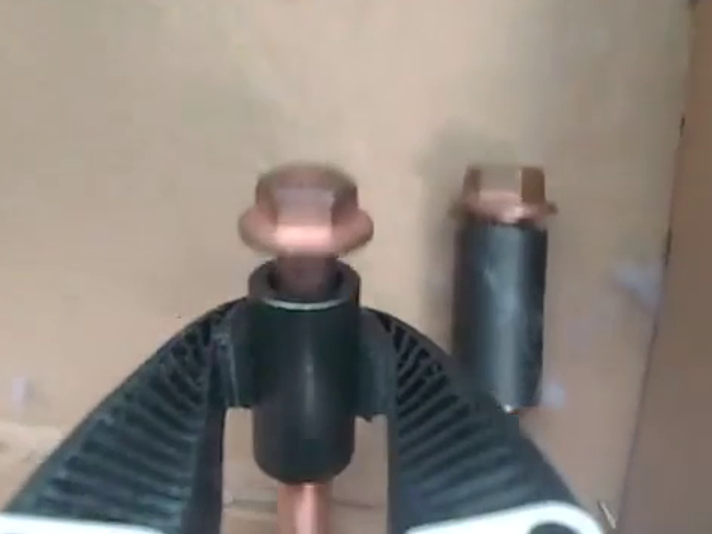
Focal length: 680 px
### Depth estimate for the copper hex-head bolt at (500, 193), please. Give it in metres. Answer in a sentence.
The range from the camera to the copper hex-head bolt at (500, 193) is 0.142 m.

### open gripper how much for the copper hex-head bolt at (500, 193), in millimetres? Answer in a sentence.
For the copper hex-head bolt at (500, 193), the width is 18 mm.

